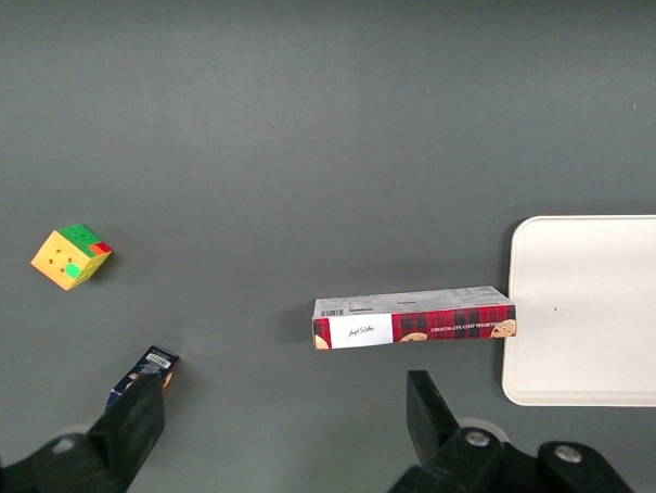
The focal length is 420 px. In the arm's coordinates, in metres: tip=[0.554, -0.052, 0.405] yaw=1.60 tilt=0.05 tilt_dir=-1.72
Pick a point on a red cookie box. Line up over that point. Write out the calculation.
Red cookie box: pixel (414, 317)
Going straight down, the gripper lands at: (316, 230)
Gap right in the picture ≈ 0.114 m
Gap up in the picture ≈ -0.090 m
Picture right, in the arm's axes = (cos(yaw), sin(yaw)) = (cos(1.60), sin(1.60)) = (-0.029, 1.000)
Picture up, in the arm's axes = (-sin(yaw), cos(yaw)) = (-1.000, -0.029)
Move = gap right × picture right + gap up × picture up = 0.114 × (-0.029, 1.000) + (-0.090) × (-1.000, -0.029) = (0.087, 0.117) m
New position = tip + move = (0.554, -0.052) + (0.087, 0.117) = (0.641, 0.065) m
Distance to move = √(0.087² + 0.117²) = 0.146 m
Lined up to begin with (within 0.02 m)? 0.146 ≥ 0.02, so no
